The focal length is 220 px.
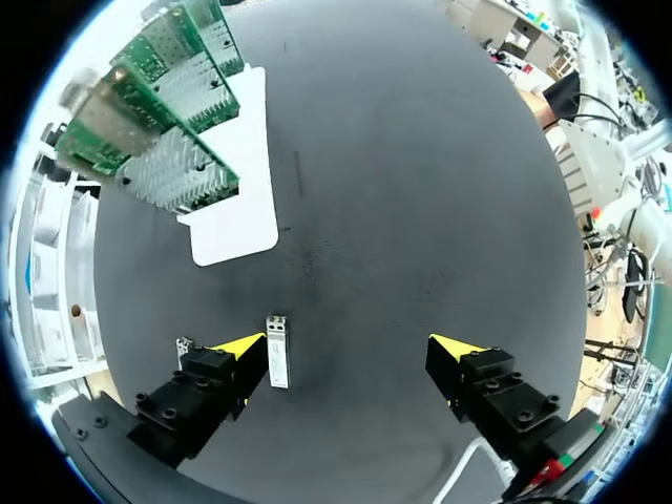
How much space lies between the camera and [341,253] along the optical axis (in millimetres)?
160

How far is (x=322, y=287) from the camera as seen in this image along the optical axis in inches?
6.21

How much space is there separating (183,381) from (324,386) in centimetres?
11.9

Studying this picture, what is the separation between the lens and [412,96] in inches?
7.04

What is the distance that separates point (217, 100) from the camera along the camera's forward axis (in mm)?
114

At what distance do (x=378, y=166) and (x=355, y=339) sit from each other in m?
0.136

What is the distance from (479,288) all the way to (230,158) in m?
0.244

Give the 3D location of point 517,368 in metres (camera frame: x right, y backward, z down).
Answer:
(0.168, -0.148, 0.109)

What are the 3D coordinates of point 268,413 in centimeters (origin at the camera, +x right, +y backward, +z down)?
(-6.7, -14.6, 13.4)

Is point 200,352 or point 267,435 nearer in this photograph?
point 200,352

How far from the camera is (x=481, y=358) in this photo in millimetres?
67

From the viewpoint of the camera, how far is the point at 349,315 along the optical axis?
0.156 metres

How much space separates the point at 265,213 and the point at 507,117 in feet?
0.989

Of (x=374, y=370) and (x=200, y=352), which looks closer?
(x=200, y=352)

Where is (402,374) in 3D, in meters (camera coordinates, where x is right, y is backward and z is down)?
(0.044, -0.150, 0.091)

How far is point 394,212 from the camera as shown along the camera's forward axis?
16.4cm

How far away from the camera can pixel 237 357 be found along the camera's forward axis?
0.077m

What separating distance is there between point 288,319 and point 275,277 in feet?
0.107

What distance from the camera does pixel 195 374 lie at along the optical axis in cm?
6.0

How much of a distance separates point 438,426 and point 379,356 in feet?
0.326

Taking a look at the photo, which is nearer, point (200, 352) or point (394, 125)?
point (200, 352)
